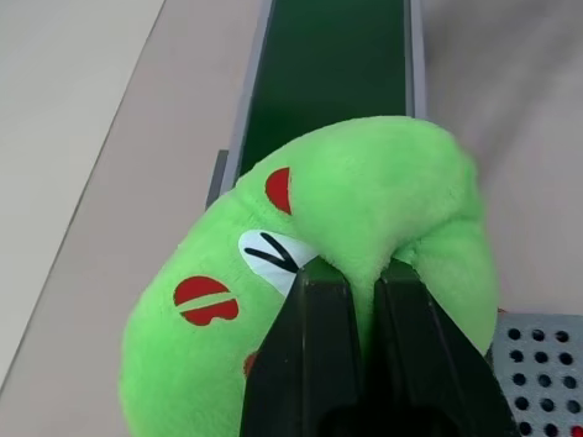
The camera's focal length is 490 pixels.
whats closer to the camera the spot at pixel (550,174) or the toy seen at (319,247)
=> The toy seen at (319,247).
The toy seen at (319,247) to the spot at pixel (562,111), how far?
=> Approximately 261 millimeters.
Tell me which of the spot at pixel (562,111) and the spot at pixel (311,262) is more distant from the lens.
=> The spot at pixel (562,111).
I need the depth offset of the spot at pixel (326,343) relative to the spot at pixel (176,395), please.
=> Approximately -30 millimeters.
